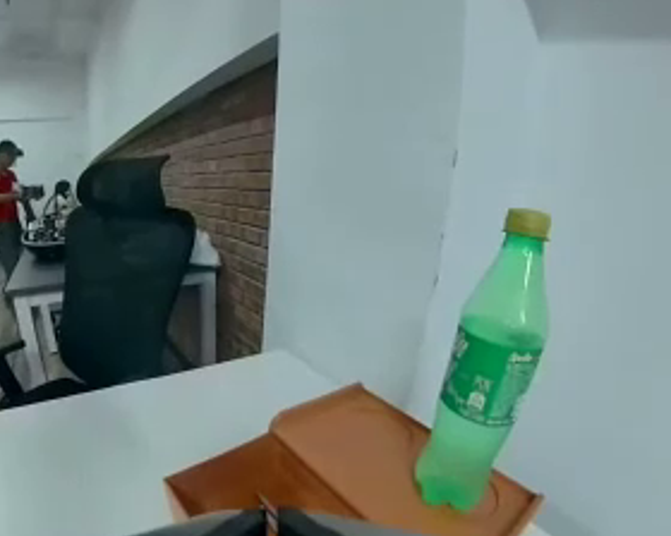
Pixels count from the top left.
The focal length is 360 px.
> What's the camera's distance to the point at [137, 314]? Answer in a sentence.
That's 85.1 cm.
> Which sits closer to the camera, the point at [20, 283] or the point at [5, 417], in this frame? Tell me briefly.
Looks like the point at [5, 417].
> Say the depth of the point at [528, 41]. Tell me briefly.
Looks like 46.6 cm.
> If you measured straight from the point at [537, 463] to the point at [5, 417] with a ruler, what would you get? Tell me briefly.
Approximately 79.9 cm.
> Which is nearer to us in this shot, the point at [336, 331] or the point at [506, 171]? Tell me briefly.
The point at [506, 171], it seems.
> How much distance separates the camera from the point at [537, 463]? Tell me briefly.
Looks like 49.5 cm.
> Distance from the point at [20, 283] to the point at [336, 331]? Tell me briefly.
About 109.4 cm.
